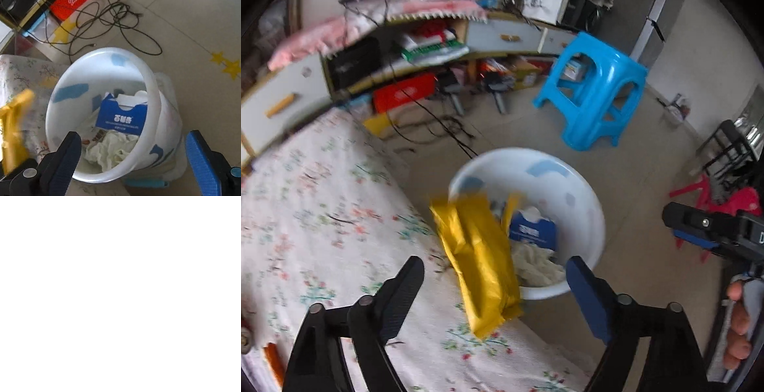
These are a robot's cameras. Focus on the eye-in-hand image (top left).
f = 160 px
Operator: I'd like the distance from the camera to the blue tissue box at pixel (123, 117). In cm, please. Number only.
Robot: 28.4
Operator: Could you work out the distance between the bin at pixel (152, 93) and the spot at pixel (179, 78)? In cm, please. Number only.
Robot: 29.3
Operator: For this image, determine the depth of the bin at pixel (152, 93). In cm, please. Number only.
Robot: 21.4
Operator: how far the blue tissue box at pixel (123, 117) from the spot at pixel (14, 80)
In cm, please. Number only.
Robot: 26.2
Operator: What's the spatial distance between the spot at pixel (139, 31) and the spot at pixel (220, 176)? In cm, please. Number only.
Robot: 58.7
